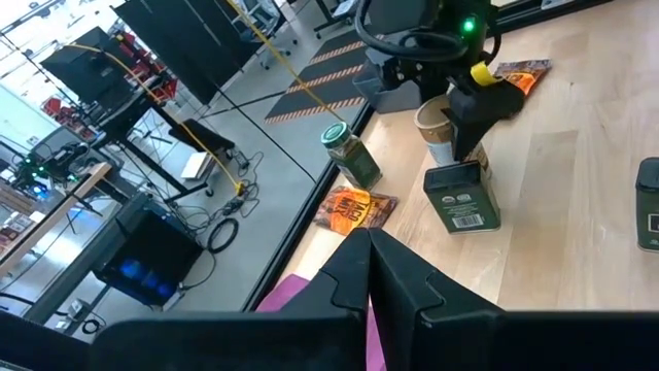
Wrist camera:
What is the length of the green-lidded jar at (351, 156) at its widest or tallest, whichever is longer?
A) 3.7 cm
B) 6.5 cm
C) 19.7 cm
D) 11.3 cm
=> D
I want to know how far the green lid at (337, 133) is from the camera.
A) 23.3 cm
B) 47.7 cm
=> B
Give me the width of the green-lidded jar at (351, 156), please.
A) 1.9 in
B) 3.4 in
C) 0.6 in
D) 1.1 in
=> A
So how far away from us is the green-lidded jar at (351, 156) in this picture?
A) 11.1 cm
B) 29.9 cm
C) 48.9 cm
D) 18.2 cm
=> C
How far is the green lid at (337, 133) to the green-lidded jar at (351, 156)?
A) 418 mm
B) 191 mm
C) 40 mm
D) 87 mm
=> C
